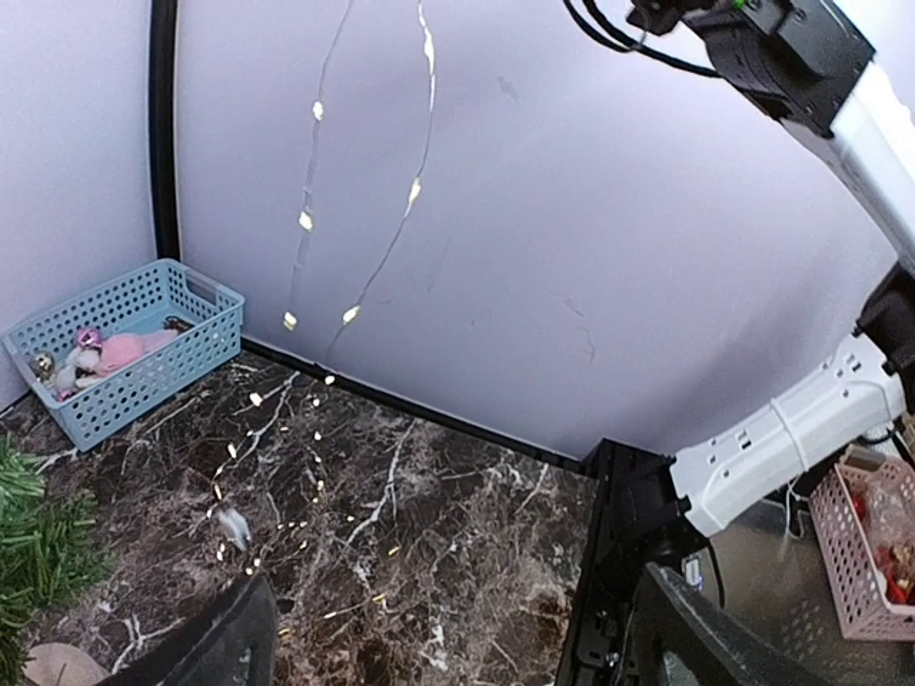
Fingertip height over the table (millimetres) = 315
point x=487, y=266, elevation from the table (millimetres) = 184
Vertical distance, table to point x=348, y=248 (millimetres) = 155
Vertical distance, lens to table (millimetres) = 410
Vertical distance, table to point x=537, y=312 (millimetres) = 145
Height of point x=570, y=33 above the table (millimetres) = 457
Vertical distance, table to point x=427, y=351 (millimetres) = 41
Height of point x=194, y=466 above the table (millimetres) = 0
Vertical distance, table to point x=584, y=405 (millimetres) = 40
